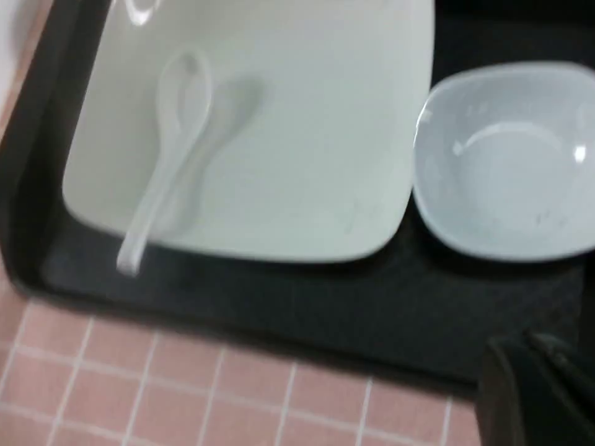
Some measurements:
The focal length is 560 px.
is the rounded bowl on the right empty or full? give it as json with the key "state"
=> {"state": "empty"}
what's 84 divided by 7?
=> 12
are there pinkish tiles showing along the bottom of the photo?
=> yes, there are pinkish tiles with pale grout lines along the bottom.
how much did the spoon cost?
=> i can't tell what the spoon cost from a photo.
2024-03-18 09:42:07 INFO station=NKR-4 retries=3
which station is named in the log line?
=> NKR-4
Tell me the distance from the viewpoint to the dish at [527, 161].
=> Approx. 36.0 centimeters
